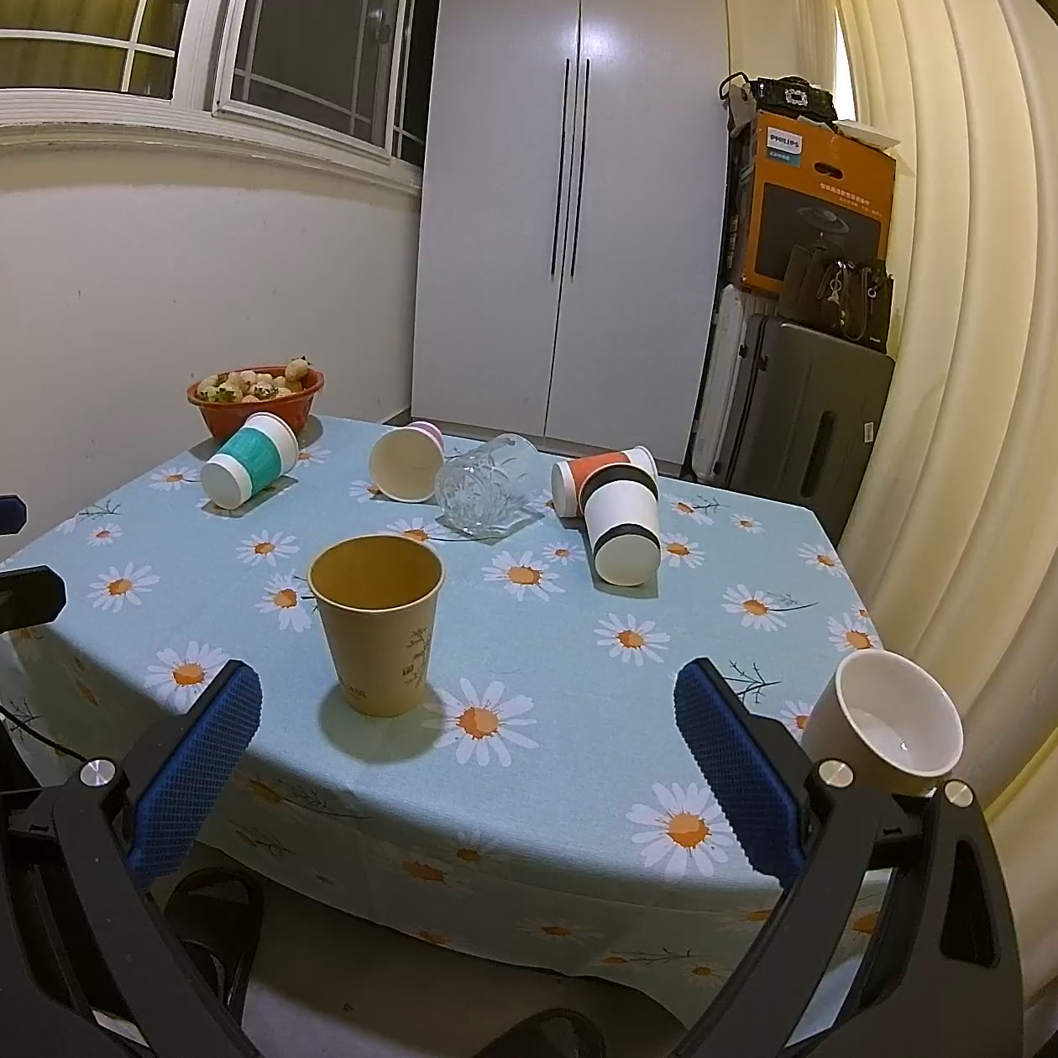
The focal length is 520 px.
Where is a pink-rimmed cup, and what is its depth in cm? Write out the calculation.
Pixel: (405, 461)
Edges: (392, 499), (419, 420)
Size in the image = √((419 − 392)² + (499 − 420)²) = 83 px
Real size ≈ 8.3 cm
Depth = focal length × real size / size in the image = 520 × 8.3 / 83 = 52.0 cm
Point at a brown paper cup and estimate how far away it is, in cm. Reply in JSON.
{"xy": [377, 620], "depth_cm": 23.5}
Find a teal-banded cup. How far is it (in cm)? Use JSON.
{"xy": [248, 468], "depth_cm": 46.8}
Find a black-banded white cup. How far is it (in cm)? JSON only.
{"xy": [623, 526], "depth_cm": 38.8}
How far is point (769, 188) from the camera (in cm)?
96.4
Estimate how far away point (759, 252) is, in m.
1.072
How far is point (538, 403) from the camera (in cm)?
176.5
